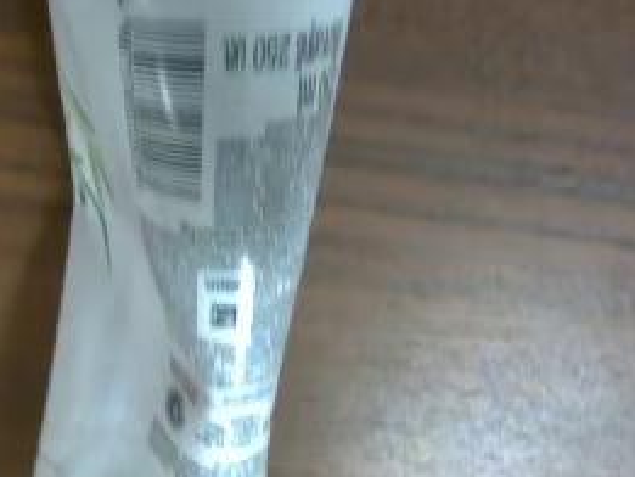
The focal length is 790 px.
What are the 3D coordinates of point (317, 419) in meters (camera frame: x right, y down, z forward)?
(0.000, 0.047, 0.205)

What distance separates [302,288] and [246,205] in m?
0.073

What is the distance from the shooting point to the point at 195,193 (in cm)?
11.6

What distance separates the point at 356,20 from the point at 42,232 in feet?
0.264

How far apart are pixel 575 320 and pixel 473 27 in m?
0.076

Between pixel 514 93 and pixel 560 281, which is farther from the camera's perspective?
pixel 560 281

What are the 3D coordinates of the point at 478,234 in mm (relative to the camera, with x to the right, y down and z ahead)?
(35, 0, 191)

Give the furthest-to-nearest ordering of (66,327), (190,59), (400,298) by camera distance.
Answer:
(400,298), (66,327), (190,59)

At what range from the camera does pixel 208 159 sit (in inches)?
4.45

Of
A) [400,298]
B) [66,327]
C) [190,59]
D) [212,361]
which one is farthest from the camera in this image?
[400,298]

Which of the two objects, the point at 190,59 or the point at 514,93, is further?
the point at 514,93

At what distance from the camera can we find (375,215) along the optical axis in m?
0.185

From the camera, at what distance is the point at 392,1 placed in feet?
0.549

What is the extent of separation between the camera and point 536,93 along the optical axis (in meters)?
0.180

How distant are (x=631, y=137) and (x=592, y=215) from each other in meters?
0.018

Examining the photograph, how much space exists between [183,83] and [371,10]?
2.75 inches

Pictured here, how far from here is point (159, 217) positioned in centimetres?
11.9

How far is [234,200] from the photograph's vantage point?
117 mm

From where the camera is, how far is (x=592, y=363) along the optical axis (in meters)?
0.210

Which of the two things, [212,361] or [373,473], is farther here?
[373,473]

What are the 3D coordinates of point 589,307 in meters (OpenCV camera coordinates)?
(0.063, 0.017, 0.204)

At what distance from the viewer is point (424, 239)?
18.9 cm
